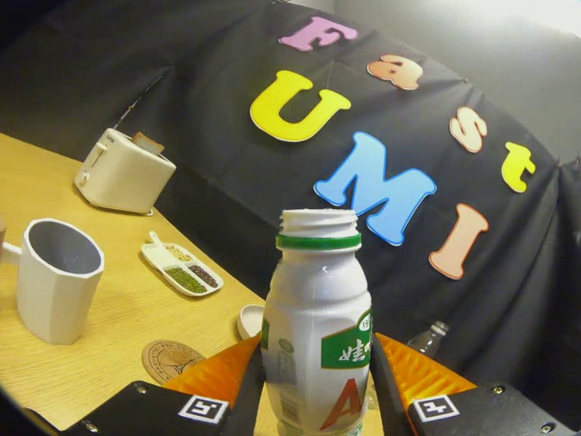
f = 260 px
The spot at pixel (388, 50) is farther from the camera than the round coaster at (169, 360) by six hundred fifty millimetres.
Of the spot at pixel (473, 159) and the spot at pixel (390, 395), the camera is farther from the spot at pixel (473, 159).
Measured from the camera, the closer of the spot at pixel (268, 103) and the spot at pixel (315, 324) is the spot at pixel (315, 324).
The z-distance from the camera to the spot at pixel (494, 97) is eight hundred thirteen millimetres.
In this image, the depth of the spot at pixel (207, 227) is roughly eight hundred seventy-seven millimetres.
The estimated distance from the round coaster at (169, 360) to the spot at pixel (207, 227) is six hundred sixty-five millimetres.
